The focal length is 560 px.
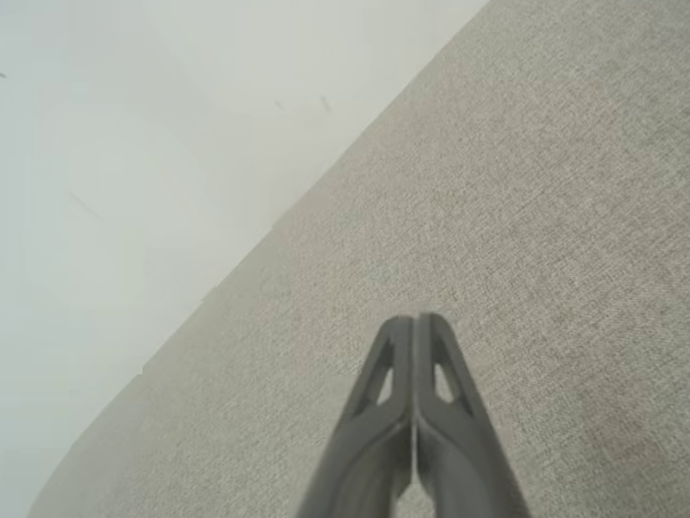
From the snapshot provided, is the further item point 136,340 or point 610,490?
point 136,340

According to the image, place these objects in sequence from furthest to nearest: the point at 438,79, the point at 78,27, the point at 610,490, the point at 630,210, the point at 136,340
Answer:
the point at 136,340
the point at 78,27
the point at 438,79
the point at 630,210
the point at 610,490

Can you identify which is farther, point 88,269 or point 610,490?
point 88,269

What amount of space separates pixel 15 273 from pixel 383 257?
24.86 inches

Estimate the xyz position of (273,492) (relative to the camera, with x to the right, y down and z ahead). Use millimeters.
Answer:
(-31, 103, 245)

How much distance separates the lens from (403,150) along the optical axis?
1.134 ft

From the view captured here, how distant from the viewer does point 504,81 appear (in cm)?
28.7

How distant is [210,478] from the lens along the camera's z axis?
0.968 ft

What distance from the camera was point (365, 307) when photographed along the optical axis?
268 millimetres

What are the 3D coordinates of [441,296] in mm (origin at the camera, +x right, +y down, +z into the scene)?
(40, 15, 224)

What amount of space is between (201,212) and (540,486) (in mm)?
609

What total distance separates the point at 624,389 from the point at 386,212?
18.5cm

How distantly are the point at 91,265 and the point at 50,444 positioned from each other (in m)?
0.345

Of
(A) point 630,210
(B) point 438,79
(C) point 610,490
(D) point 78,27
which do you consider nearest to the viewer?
(C) point 610,490

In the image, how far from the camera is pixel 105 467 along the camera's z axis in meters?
0.438

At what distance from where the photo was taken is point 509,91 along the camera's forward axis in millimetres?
276

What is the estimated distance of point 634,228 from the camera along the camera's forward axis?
16.6 centimetres

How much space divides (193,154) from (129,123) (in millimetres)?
69

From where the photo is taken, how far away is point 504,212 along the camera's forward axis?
222 millimetres

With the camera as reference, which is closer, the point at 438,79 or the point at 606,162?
the point at 606,162

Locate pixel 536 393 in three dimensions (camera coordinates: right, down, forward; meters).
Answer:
(0.060, 0.041, 0.164)

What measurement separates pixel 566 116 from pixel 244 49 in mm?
449

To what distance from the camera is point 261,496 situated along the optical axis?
25.0 centimetres
